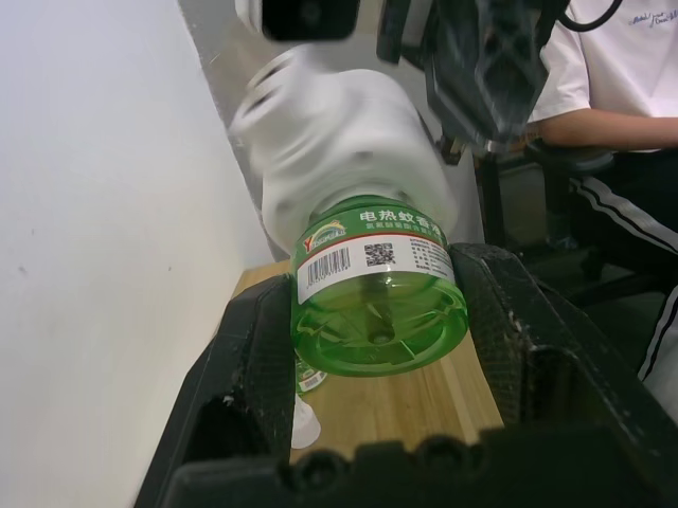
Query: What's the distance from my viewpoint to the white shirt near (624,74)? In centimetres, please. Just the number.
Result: 79
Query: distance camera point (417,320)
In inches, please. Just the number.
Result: 4
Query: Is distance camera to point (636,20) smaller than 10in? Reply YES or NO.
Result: NO.
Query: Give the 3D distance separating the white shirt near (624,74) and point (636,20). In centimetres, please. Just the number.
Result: 9
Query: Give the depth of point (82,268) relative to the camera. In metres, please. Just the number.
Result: 0.33
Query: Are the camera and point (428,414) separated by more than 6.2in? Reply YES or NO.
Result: YES.
